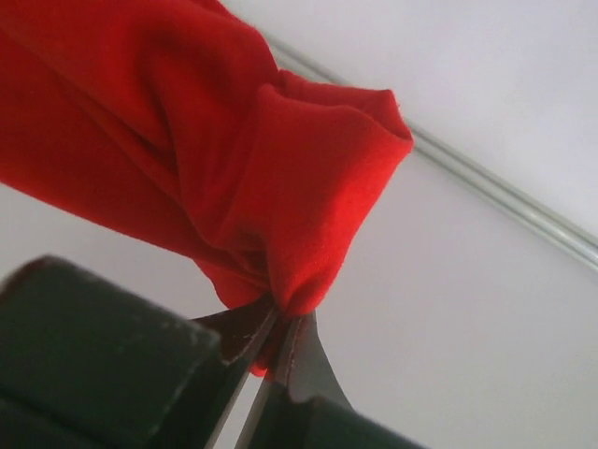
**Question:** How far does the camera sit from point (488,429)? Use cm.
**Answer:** Looks like 49.0 cm.

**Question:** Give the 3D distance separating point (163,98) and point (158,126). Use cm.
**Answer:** About 1.2 cm apart.

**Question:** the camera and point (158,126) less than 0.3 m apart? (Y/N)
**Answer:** Y

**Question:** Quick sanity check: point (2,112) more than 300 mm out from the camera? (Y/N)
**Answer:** N

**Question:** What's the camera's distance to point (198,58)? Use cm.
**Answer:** Approximately 15.0 cm.

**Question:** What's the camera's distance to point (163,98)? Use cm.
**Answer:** Roughly 14.9 cm.

